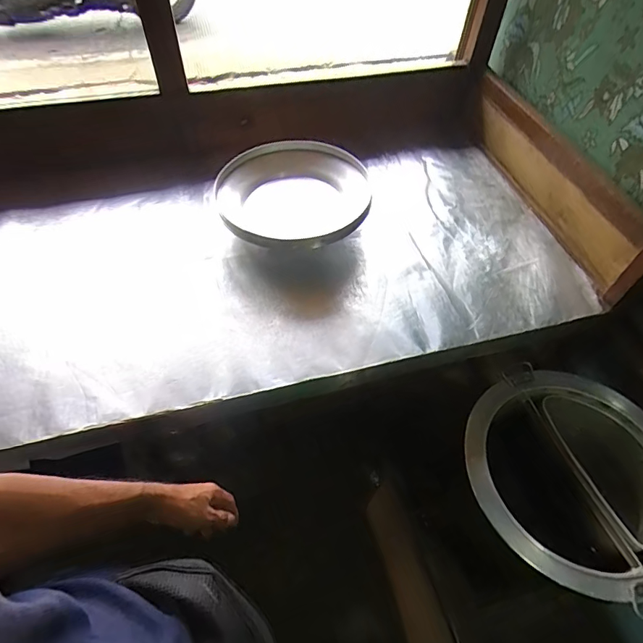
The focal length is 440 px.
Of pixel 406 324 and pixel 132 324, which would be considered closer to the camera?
pixel 406 324

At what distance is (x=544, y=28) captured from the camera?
102.5 centimetres

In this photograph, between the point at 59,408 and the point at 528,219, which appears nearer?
the point at 59,408

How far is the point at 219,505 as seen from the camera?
661mm

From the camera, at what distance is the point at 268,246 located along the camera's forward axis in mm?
889

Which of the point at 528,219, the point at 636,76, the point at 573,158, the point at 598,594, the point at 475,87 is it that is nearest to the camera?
the point at 598,594

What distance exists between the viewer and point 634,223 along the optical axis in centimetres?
81.9

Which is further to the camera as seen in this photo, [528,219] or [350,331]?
[528,219]

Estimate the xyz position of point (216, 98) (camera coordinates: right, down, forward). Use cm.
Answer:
(-29.1, -61.4, 120.1)

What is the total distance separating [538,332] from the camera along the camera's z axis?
0.86 meters

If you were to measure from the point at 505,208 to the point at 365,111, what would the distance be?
0.59 m

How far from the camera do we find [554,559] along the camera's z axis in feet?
2.42

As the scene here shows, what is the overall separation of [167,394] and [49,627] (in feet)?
1.57

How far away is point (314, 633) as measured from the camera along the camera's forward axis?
1153mm

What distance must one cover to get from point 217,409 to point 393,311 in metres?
0.38

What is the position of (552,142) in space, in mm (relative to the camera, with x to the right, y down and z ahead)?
(511, -397, 965)

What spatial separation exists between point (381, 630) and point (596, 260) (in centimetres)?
104.1

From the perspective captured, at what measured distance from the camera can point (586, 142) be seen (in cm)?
95.7

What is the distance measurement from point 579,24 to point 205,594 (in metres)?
1.22

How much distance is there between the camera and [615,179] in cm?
90.0

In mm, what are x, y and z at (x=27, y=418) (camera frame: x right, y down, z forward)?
(-486, 161, 719)

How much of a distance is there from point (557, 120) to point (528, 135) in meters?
0.07

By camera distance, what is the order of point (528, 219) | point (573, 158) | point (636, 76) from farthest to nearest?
point (528, 219) > point (573, 158) > point (636, 76)
